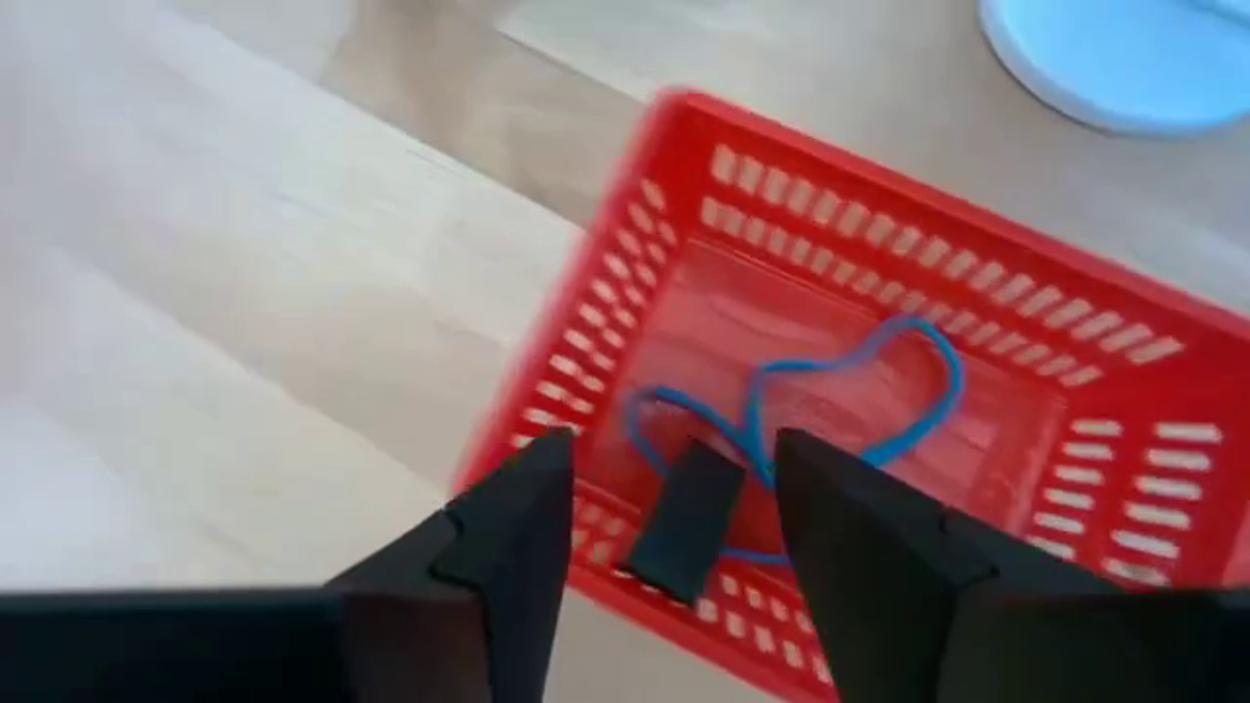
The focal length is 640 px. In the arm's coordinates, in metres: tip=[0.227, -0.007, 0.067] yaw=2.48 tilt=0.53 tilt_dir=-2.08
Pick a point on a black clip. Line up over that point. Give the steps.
Black clip: at (688, 526)
Going straight down, the gripper lands at: (682, 457)
Offset right in the image ≈ 0.001 m
Offset up in the image ≈ -0.016 m
Image right, in the arm's axes = (cos(yaw), sin(yaw)) = (cos(2.48), sin(2.48)) = (-0.789, 0.614)
Image up, in the arm's axes = (-sin(yaw), cos(yaw)) = (-0.614, -0.789)
Move = offset right * image right + offset up * image up = 0.001 * (-0.789, 0.614) + (-0.016) * (-0.614, -0.789) = (0.009, 0.013) m
Target = tip + move = (0.227, -0.007) + (0.009, 0.013) = (0.236, 0.006) m
Length of the move = sqrt(0.009^2 + 0.013^2) = 0.016 m
Lined up before moving (within 0.02 m)? 0.016 < 0.02, so yes
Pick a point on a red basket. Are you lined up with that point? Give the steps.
Red basket: at (584, 352)
Going straight down, the gripper lands at: (682, 457)
Offset right in the image ≈ -0.025 m
Offset up in the image ≈ 0.027 m
Image right, in the arm's axes = (cos(yaw), sin(yaw)) = (cos(2.48), sin(2.48)) = (-0.789, 0.614)
Image up, in the arm's axes = (-sin(yaw), cos(yaw)) = (-0.614, -0.789)
Move = offset right * image right + offset up * image up = -0.025 * (-0.789, 0.614) + 0.027 * (-0.614, -0.789) = (0.003, -0.037) m
Target = tip + move = (0.227, -0.007) + (0.003, -0.037) = (0.230, -0.044) m
Length of the move = sqrt(0.003^2 + (-0.037)^2) = 0.037 m
Lined up (within 0.02 m)? 0.037 >= 0.02, so no
